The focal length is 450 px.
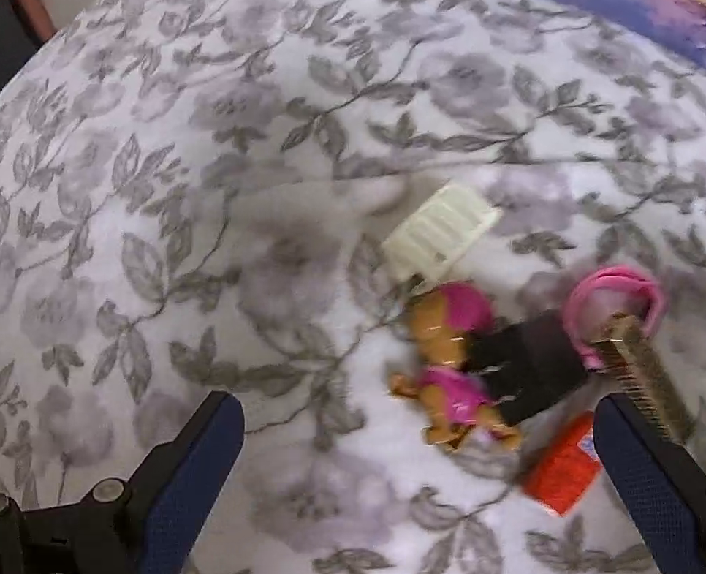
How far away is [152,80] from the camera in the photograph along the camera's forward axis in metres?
0.335

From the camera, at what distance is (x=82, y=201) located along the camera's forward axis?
0.950 ft

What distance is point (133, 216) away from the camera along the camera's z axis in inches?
10.87

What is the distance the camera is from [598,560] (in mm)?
168

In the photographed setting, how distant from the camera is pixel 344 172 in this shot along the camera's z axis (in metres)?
0.270

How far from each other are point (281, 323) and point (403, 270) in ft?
0.233

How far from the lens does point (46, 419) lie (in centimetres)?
22.8

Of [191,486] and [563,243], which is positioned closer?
[191,486]

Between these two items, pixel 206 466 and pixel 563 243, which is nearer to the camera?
pixel 206 466

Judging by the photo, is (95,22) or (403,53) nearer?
(403,53)

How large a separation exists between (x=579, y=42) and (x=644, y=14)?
0.268 feet

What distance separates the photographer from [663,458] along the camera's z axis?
2.79 inches

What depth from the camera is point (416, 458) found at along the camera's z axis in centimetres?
20.2

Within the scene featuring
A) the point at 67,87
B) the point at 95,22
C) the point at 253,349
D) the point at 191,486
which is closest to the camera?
the point at 191,486

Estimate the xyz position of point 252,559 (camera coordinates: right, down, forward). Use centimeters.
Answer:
(-5.4, 13.4, 19.0)

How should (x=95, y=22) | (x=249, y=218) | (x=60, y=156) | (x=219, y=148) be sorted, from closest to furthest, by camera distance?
(x=249, y=218), (x=219, y=148), (x=60, y=156), (x=95, y=22)

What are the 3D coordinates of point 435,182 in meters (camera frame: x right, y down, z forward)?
(0.046, -0.059, 0.244)

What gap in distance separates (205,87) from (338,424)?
0.894 ft

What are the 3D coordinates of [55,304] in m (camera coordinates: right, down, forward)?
(-0.205, 0.013, 0.258)

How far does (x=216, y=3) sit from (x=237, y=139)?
21.2 cm

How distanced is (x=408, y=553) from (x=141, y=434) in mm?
153

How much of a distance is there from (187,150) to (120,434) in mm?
192

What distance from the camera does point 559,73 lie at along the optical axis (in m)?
0.289
